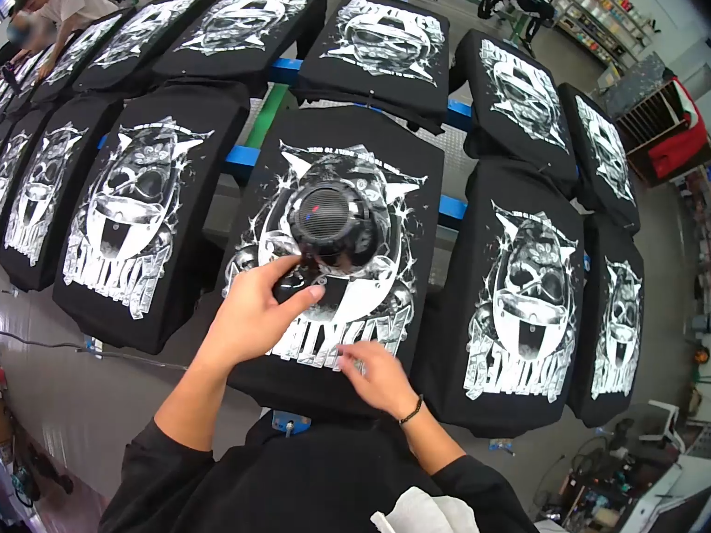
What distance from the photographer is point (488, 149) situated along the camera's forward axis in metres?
0.682

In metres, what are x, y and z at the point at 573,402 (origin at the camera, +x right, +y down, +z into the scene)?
(0.668, 0.410, 0.609)

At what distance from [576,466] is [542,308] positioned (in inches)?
87.29

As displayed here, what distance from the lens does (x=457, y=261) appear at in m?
0.624

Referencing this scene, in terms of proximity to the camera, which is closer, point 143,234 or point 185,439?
point 185,439

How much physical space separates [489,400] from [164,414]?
619mm

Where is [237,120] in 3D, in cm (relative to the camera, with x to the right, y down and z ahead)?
(-28.3, -35.6, 58.9)

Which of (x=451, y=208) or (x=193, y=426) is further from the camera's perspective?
(x=451, y=208)

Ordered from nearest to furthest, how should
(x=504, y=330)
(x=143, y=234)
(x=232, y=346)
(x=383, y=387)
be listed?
(x=232, y=346), (x=383, y=387), (x=143, y=234), (x=504, y=330)

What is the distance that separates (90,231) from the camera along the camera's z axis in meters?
0.471

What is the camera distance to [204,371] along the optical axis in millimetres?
235

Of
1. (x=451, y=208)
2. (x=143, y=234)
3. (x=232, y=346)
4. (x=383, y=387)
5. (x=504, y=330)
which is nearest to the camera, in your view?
(x=232, y=346)

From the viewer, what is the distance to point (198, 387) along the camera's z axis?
0.235 meters

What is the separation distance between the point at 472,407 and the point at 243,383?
48.6cm

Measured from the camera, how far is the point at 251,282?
26.2 cm

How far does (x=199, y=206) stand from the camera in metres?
0.553

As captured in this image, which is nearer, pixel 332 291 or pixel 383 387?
pixel 383 387

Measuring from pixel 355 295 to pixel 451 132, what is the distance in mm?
1574

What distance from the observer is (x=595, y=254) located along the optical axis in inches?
27.79

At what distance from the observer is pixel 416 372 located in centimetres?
59.0

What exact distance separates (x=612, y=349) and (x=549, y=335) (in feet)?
1.221

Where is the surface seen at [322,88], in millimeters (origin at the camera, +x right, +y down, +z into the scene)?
(-80, -451, 622)

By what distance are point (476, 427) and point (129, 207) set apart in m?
0.952
